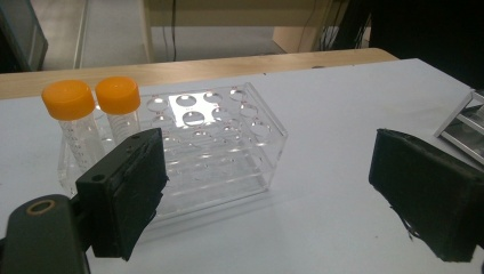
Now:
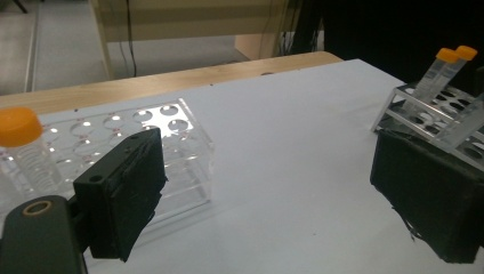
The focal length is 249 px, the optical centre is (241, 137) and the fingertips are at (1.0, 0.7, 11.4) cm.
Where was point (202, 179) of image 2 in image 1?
[265, 167]
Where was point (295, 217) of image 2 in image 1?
[355, 216]
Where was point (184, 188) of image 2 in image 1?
[247, 175]
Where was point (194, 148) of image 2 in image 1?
[267, 135]
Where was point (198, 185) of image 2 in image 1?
[260, 173]
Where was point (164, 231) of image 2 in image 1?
[221, 215]
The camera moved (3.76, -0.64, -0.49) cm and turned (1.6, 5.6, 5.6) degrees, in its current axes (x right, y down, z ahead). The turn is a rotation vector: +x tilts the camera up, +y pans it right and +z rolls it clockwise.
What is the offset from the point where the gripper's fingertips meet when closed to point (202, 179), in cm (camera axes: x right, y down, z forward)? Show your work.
Match in image 1: (265, 167)
Lens distortion: small
With the camera's turn undone = (265, 167) rotated by (-1.6, -5.6, -5.6) degrees = (244, 173)
Shift in x = 244 - 202 = 42 px
Pixels from centre = 244 - 241 = 3 px
Depth = (focal length * move right - pixels from centre * move ahead) / shift = (249 * 3.76 - 3 * (-0.49)) / 42 = (936.24 - (-1.47)) / 42 = 937.71 / 42 = 22.3 cm
Right of the camera = (x - centre x) * depth / focal length = (202 - 241) * 22.3 / 249 = -3.5 cm
Down from the camera = (y - centre y) * depth / focal length = (179 - 137) * 22.3 / 249 = 3.8 cm
Offset = (right, down, depth) - fingertips = (-3.5, 3.8, 22.3) - (1.0, 0.7, 11.4) = (-4.5, 3.1, 10.9) cm
Would the fingertips close on that exact spot? no
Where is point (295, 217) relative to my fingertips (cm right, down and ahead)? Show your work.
Match in image 1: (355, 216)
Lens distortion: small
With the camera's turn undone = (355, 216) rotated by (-1.6, -5.6, -5.6) degrees = (335, 210)
Shift in x = 335 - 295 = 40 px
Pixels from centre = 335 - 241 = 94 px
Depth = (focal length * move right - pixels from centre * move ahead) / shift = (249 * 3.76 - 94 * (-0.49)) / 40 = (936.24 - (-46.06)) / 40 = 982.3 / 40 = 24.6 cm
Right of the camera = (x - centre x) * depth / focal length = (295 - 241) * 24.6 / 249 = 5.3 cm
Down from the camera = (y - centre y) * depth / focal length = (217 - 137) * 24.6 / 249 = 7.9 cm
Offset = (right, down, depth) - fingertips = (5.3, 7.9, 24.6) - (1.0, 0.7, 11.4) = (4.3, 7.2, 13.2) cm
Would the fingertips close on that exact spot? no
